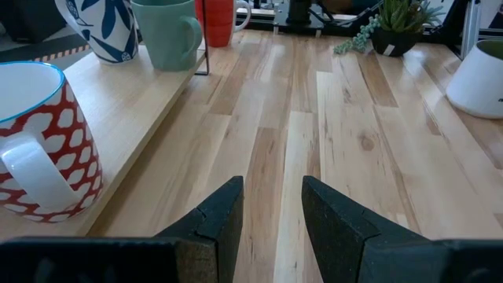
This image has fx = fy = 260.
<question>Is the white handle at (x=34, y=171) leftward or rightward of the gripper?</question>
<answer>left</answer>
<question>The red-patterned mug at (x=51, y=181): still ahead of the fingertips after they advance 0.7 in in the direction they face? (Y/N)</question>
<answer>Y</answer>
<question>Please report the left/right offset of the red-patterned mug at (x=51, y=181) from the gripper. (Unit: inches)</question>
<answer>left: 5.0 in</answer>
<question>In gripper-forward terms, how far away is the white handle at (x=34, y=171) from the tips? (Unit: inches)</question>
<answer>roughly 1.1 in</answer>
